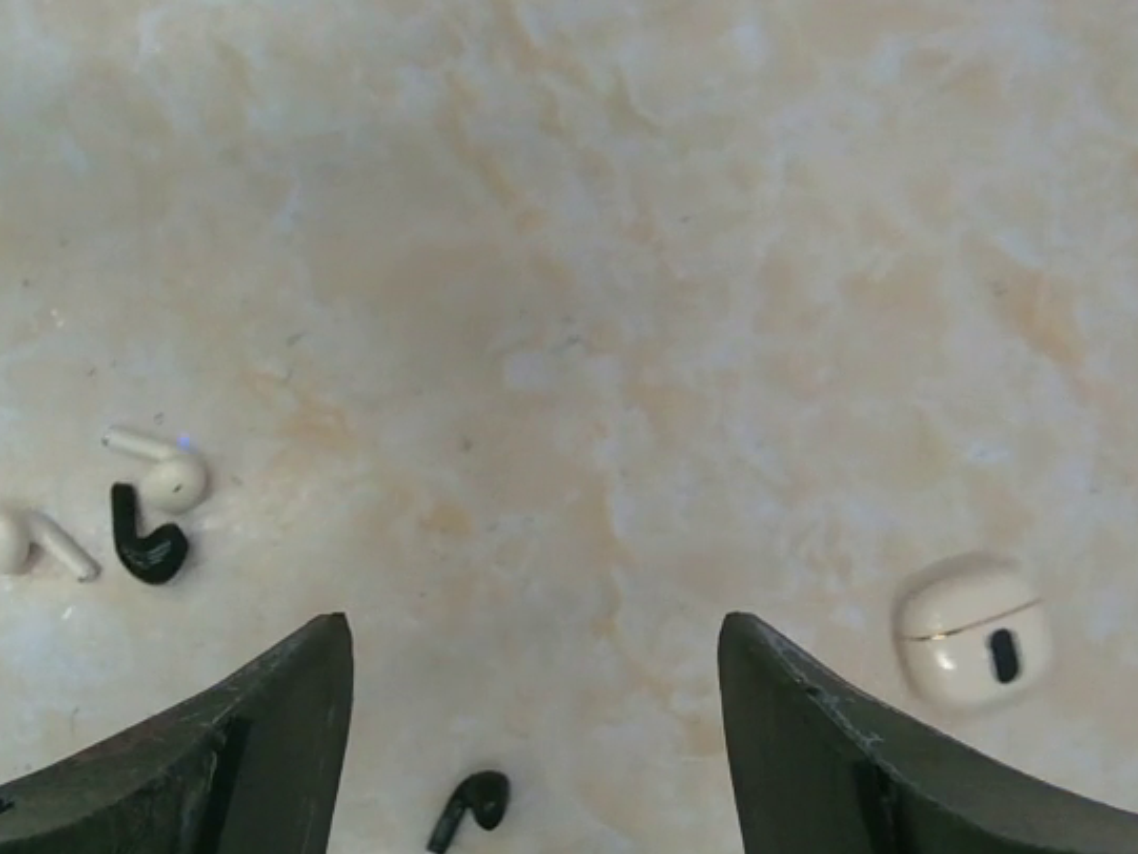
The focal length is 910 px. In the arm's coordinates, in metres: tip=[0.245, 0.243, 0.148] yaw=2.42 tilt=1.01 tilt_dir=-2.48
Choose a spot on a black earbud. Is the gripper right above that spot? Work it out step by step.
Black earbud: pixel (154, 552)
Spot straight below the gripper: (419, 627)
Gap right in the image ≈ -0.076 m
Gap up in the image ≈ 0.021 m
Image right, in the arm's axes = (cos(yaw), sin(yaw)) = (cos(2.42), sin(2.42)) = (-0.751, 0.661)
Image up, in the arm's axes = (-sin(yaw), cos(yaw)) = (-0.661, -0.751)
Move = gap right × image right + gap up × image up = -0.076 × (-0.751, 0.661) + 0.021 × (-0.661, -0.751) = (0.043, -0.066) m
New position = tip + move = (0.245, 0.243) + (0.043, -0.066) = (0.288, 0.177) m
Distance to move = √(0.043² + (-0.066)²) = 0.079 m
Lined up (within 0.02 m)? 0.079 ≥ 0.02, so no
